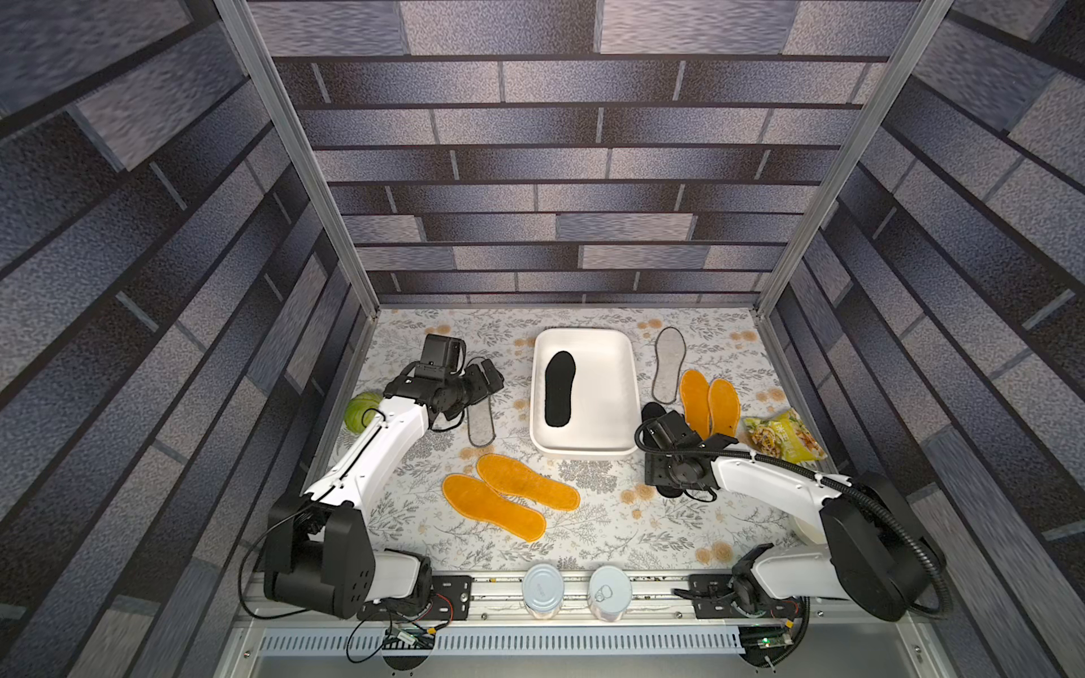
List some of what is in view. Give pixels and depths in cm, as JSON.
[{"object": "orange fuzzy insole", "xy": [503, 475], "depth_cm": 90.1}, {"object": "aluminium base rail", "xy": [712, 620], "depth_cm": 73.3}, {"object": "orange fuzzy insole", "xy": [468, 496], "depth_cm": 87.2}]
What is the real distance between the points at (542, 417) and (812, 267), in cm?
79.5
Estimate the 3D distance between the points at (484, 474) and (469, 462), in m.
0.048
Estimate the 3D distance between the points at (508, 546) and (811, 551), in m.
0.521
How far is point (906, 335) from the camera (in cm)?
77.2
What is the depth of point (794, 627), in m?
0.717
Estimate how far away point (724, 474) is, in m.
0.611
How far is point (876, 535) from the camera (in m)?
0.473
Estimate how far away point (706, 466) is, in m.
0.635
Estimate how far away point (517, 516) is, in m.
0.851
